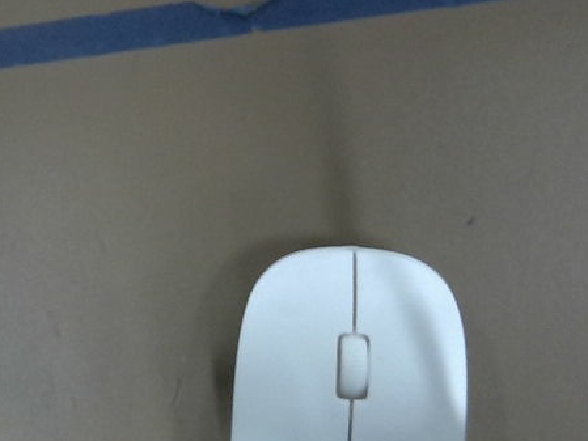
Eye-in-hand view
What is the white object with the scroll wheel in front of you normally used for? It is normally used to move a pointer and click on things on a computer screen.
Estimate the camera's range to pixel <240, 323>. 16.7 cm.
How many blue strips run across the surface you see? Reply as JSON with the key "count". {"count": 1}
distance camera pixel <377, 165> 16.2 cm.
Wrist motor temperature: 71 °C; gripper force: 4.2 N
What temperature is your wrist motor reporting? My wrist motor is reporting 71 °C.
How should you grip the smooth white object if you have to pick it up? Gently by its sides, avoiding the buttons
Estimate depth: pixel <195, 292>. 16.5 cm.
